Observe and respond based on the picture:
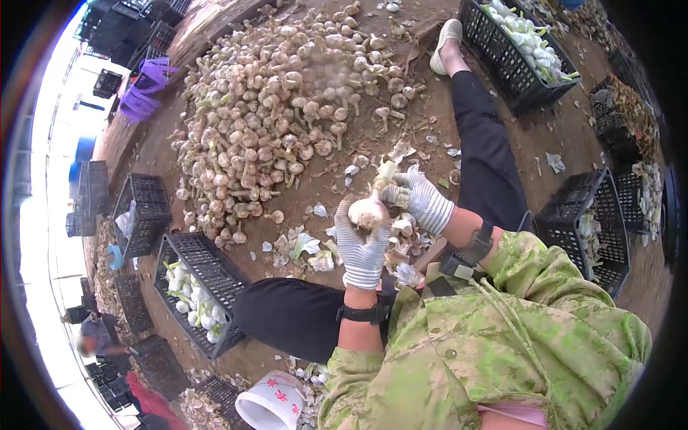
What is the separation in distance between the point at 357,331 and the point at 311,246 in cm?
40.7

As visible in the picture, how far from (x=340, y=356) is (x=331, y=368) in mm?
27

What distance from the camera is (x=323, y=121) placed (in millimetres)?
692

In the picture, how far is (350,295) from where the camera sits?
1.131 ft

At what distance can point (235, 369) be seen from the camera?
822mm

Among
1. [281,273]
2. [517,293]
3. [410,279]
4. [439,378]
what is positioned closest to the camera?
[439,378]

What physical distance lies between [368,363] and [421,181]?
30.0cm

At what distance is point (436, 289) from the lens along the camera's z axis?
34.1 cm

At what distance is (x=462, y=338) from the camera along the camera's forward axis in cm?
17.9

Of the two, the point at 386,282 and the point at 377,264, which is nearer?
the point at 377,264

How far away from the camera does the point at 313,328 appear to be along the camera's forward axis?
0.37 m

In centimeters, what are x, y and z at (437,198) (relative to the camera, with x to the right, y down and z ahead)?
(13.7, -2.9, 29.9)

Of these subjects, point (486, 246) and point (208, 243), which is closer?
point (486, 246)

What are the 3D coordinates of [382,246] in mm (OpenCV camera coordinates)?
(54, 39, 303)

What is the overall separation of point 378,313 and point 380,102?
62.4 centimetres

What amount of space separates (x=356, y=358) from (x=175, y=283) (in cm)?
77.2

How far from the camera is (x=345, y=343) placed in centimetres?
32.6

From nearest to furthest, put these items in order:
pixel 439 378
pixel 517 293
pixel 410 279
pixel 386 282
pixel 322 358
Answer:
1. pixel 439 378
2. pixel 517 293
3. pixel 322 358
4. pixel 386 282
5. pixel 410 279

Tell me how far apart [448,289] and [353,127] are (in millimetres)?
564

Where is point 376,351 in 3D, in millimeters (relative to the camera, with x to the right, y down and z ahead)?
(56, 224, 318)

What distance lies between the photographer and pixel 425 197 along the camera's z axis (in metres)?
0.30

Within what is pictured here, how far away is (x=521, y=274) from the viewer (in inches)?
8.93

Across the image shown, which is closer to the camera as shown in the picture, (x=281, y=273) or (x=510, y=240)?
(x=510, y=240)
